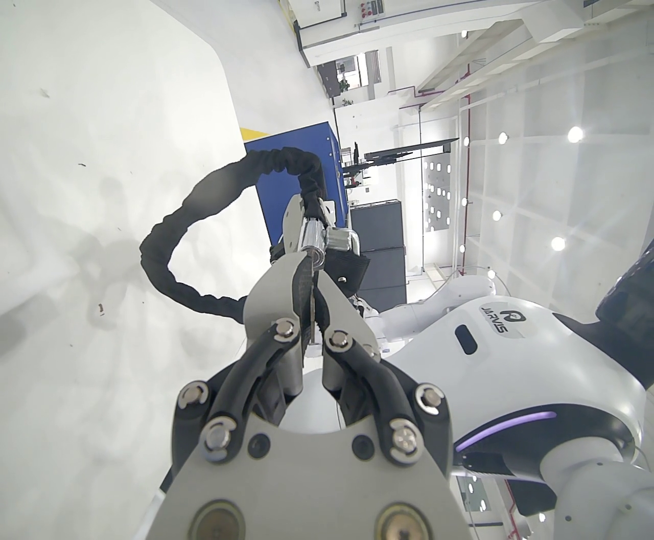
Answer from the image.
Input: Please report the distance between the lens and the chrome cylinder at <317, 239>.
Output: 0.19 meters
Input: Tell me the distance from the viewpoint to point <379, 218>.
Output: 3.77 meters
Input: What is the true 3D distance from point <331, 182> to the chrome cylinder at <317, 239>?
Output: 0.74 meters
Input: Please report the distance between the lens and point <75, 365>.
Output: 0.21 meters
